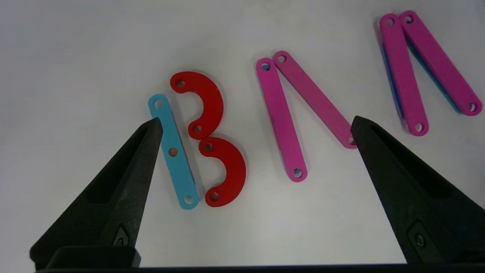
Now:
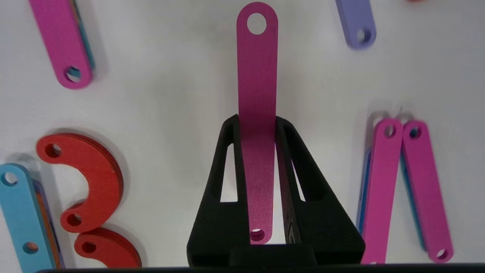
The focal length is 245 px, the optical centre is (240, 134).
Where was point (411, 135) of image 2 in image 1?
[407, 22]
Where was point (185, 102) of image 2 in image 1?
[252, 40]
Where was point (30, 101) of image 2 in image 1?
[162, 61]
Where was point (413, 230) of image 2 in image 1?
[443, 98]
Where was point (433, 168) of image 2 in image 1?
[434, 41]
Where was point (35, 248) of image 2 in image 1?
[176, 152]
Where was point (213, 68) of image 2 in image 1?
[265, 16]
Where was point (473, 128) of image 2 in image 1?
[454, 12]
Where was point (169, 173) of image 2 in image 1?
[251, 88]
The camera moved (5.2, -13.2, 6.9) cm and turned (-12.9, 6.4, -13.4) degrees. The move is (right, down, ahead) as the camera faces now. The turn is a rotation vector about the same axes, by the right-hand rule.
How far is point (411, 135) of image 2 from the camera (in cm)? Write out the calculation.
In image 1: (407, 22)
Lens distortion: small
Corrected for the turn = (407, 22) rotated by (12.9, -6.4, 13.4) degrees = (414, 2)
Disparity in y = 2 - 135 = -133 px
Pixels from centre = 2 - 134 = -132 px
Depth = (focal length * move down - pixels from centre * move ahead) / disparity = (245 * (-13.2) - (-132) * 6.9) / (-133) = (-3234 - (-910.8)) / (-133) = -2323.2 / (-133) = 17.5 cm
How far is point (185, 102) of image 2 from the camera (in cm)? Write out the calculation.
In image 1: (252, 40)
Lens distortion: small
Corrected for the turn = (252, 40) rotated by (12.9, -6.4, 13.4) degrees = (255, -26)
Disparity in y = -26 - 102 = -128 px
Pixels from centre = -26 - 134 = -160 px
Depth = (focal length * move down - pixels from centre * move ahead) / disparity = (245 * (-13.2) - (-160) * 6.9) / (-128) = (-3234 - (-1104)) / (-128) = -2130 / (-128) = 16.6 cm
